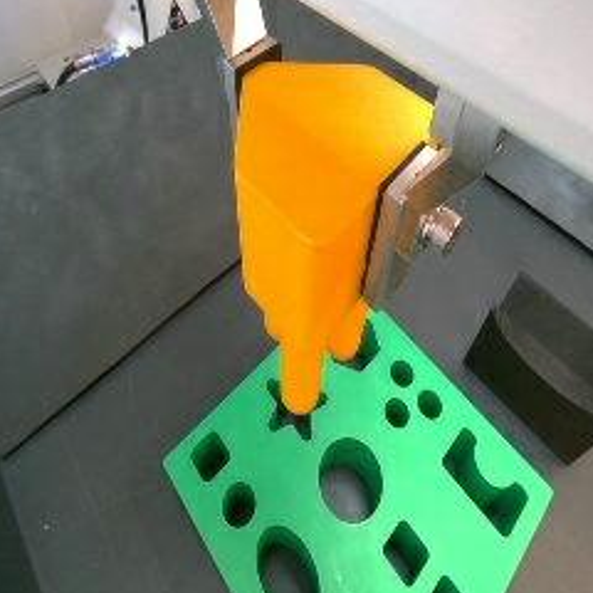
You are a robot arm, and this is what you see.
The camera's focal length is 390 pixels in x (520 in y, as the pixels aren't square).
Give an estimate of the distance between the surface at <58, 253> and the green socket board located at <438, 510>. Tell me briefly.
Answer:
Around 15.3 inches.
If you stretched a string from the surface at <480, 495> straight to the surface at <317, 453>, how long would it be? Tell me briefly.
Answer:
approx 5.8 inches
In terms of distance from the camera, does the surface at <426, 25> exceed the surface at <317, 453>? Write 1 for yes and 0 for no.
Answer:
0
